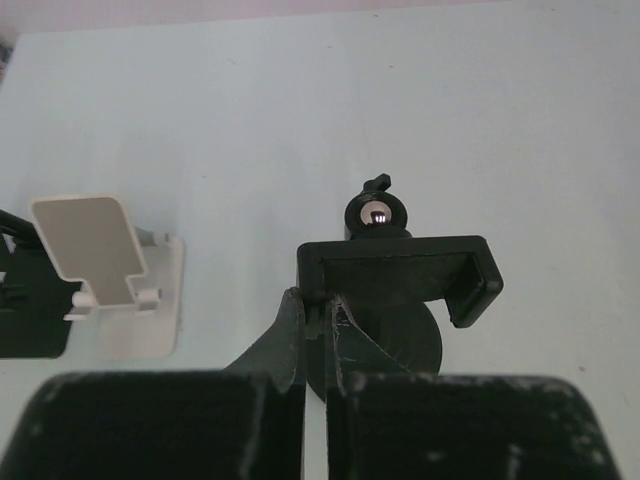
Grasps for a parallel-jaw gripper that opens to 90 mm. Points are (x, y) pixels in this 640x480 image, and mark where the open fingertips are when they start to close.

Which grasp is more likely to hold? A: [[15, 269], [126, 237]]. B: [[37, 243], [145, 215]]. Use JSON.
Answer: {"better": "B", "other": "finger_hits_object"}

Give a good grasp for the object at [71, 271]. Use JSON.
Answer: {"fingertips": [[30, 239], [152, 231]]}

